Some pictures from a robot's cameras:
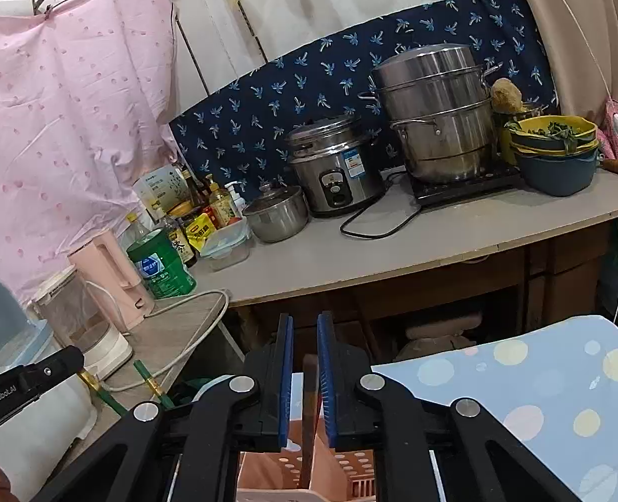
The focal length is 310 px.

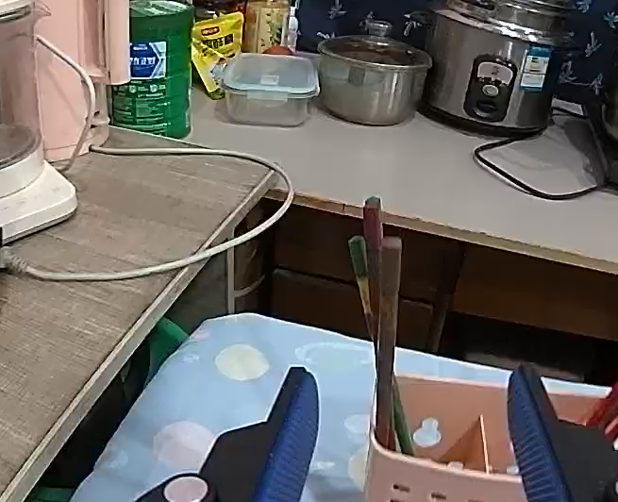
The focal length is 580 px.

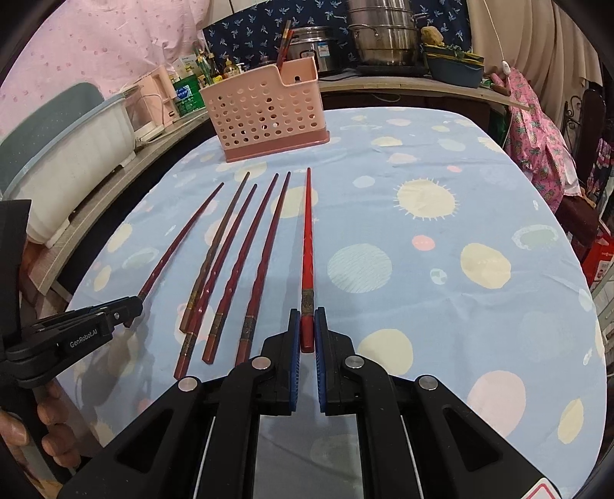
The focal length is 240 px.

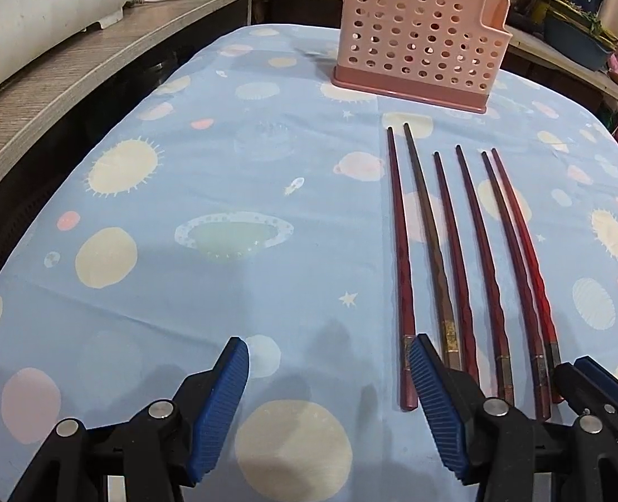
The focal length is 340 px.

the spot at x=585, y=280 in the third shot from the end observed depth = 74.1 cm
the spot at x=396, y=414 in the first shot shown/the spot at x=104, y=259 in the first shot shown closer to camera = the spot at x=396, y=414 in the first shot shown
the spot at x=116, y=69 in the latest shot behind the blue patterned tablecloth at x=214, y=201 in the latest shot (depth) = 3.5 cm
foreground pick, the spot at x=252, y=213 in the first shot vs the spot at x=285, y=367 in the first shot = the spot at x=285, y=367 in the first shot
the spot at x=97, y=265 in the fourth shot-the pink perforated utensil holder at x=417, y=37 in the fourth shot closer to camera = the spot at x=97, y=265 in the fourth shot
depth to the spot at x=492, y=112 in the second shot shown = 88.1 cm
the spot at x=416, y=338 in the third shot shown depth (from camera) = 13.1 cm
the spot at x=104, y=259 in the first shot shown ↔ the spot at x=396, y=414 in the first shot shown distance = 73.7 cm
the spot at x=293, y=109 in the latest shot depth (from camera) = 30.5 cm
